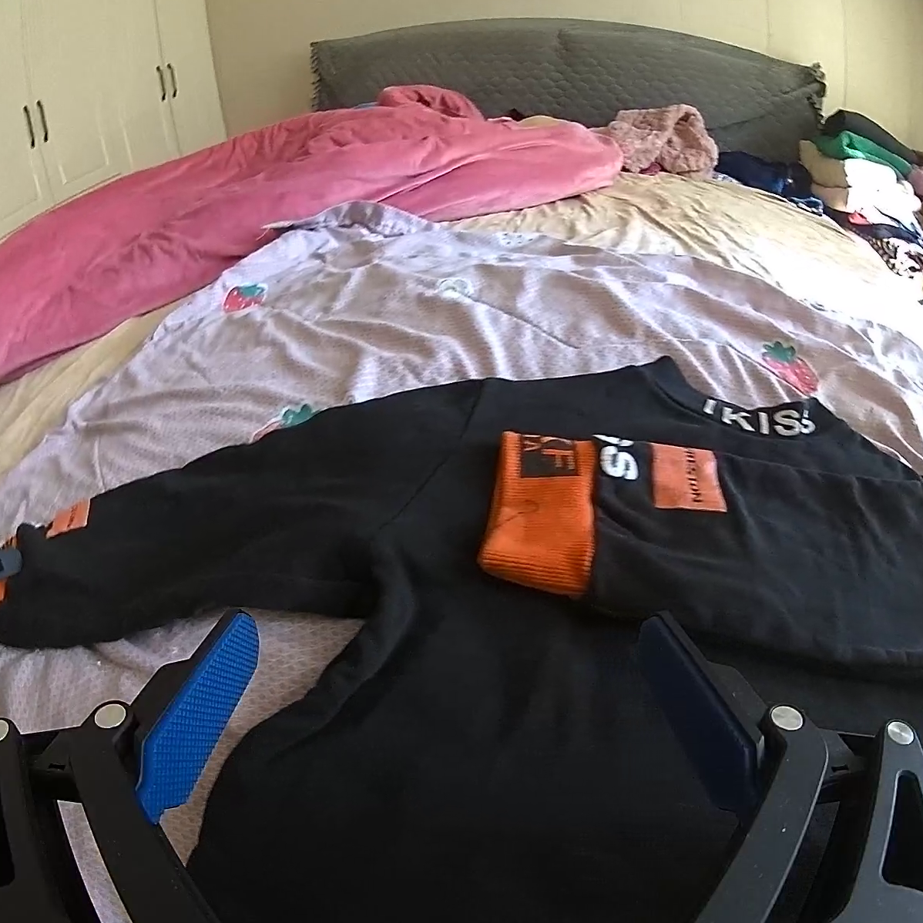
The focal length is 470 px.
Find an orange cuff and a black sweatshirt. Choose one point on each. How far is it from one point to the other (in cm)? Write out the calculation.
Orange cuff: at (539, 530), depth ≈ 21.5 cm
Black sweatshirt: at (480, 787), depth ≈ 13.6 cm
Gap in the image plane ≈ 8.7 cm
Depth gap = 21.5 − 13.6 = 7.9 cm
Total distance = √(gap in the image plane² + depth gap²) = √(8.7² + 7.9²) = 11.8 cm
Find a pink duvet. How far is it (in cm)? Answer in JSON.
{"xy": [142, 241], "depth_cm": 58.6}
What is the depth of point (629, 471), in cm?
23.7
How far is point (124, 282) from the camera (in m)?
0.56
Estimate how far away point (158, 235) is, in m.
0.59
